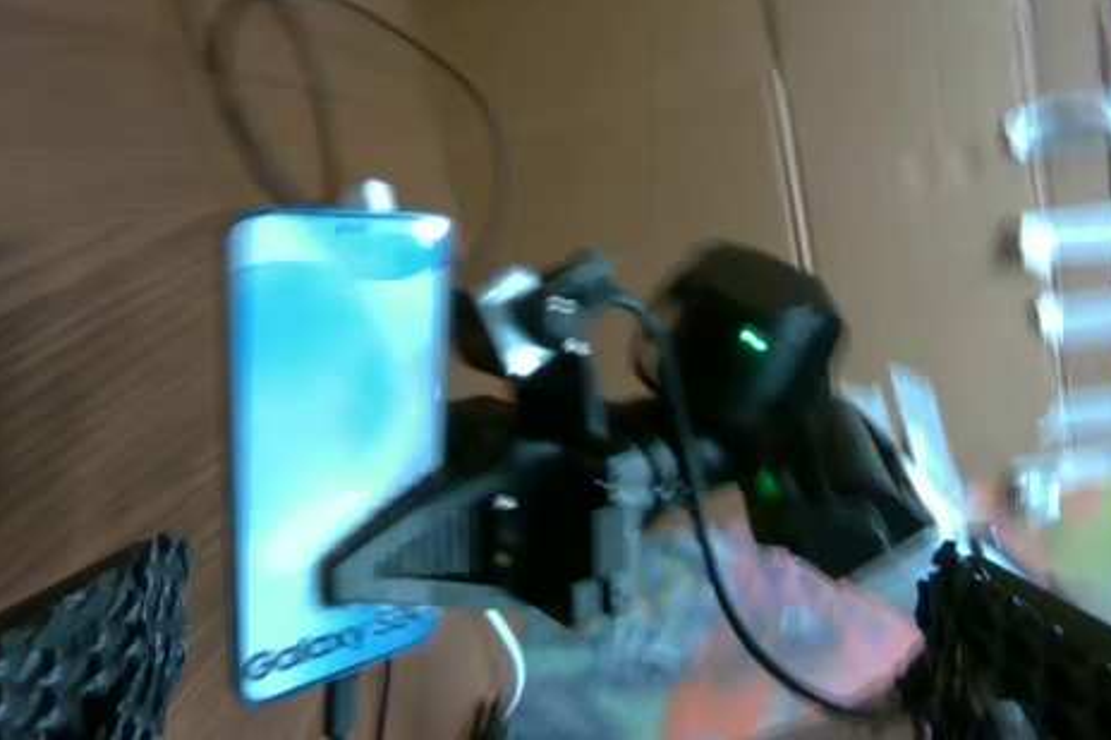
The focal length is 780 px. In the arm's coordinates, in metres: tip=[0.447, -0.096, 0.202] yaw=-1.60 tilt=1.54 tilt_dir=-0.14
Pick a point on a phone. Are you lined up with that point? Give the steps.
Phone: at (338, 271)
Spot straight below the gripper: left of the picture
Offset right in the picture ≈ 0.027 m
Offset up in the picture ≈ 0.155 m
Picture right, in the arm's axes = (cos(yaw), sin(yaw)) = (cos(-1.60), sin(-1.60)) = (-0.029, -1.000)
Picture up, in the arm's axes = (-sin(yaw), cos(yaw)) = (1.000, -0.029)
Move = offset right × picture right + offset up × picture up = 0.027 × (-0.029, -1.000) + 0.155 × (1.000, -0.029) = (0.154, -0.031) m
Goal = tip + move = (0.447, -0.096) + (0.154, -0.031) = (0.601, -0.127) m
Length of the move = √(0.154² + (-0.031)²) = 0.157 m
Lined up (within 0.02 m)? 0.157 ≥ 0.02, so no
